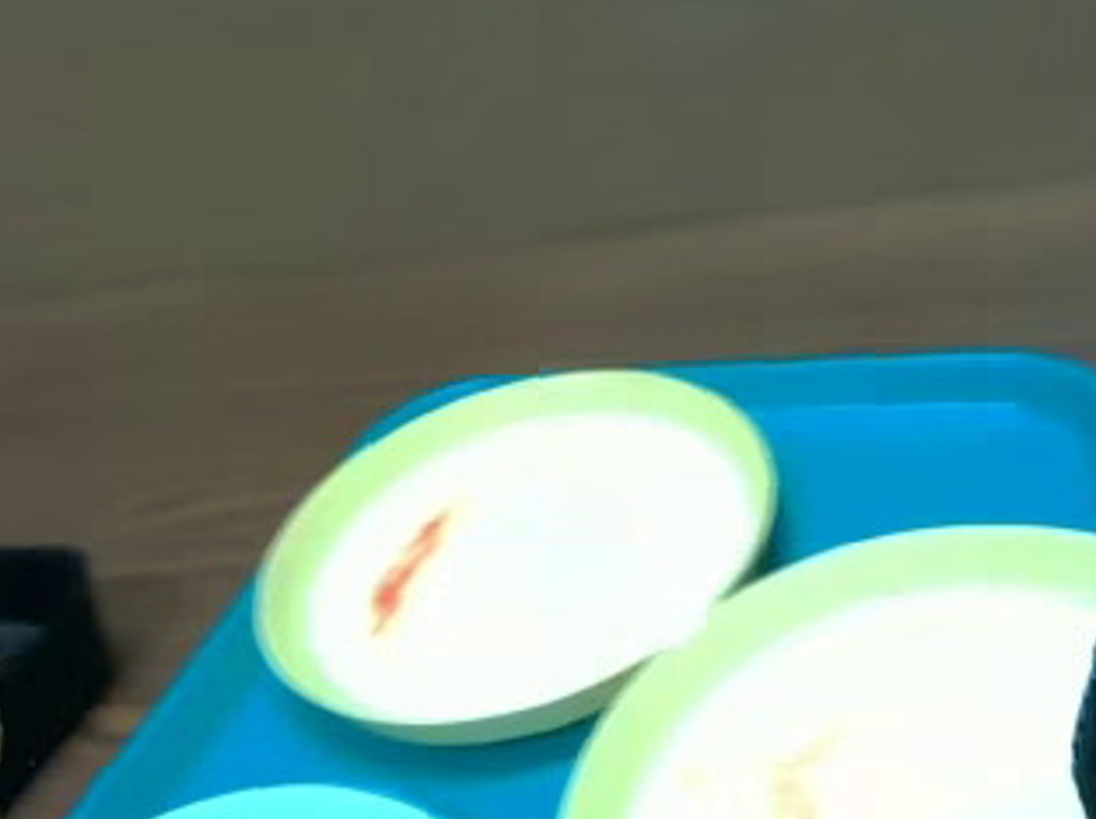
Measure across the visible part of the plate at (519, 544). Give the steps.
Real size ≈ 18.1 cm
Edge pixels: (280, 677), (759, 438)
Size in pixels = √((759 − 280)² + (677 − 438)²) = 535 px
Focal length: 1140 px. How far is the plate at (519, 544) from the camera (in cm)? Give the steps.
Distance from the camera = focal length × real size ÷ size in pixels = 1140 × 18.1 ÷ 535 = 38.6 cm
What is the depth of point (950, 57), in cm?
57.1
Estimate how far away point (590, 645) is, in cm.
35.7
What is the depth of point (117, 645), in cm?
43.5
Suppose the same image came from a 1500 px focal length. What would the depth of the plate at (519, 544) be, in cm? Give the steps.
Distance from the camera = focal length × real size ÷ size in pixels = 1500 × 18.1 ÷ 535 = 50.7 cm
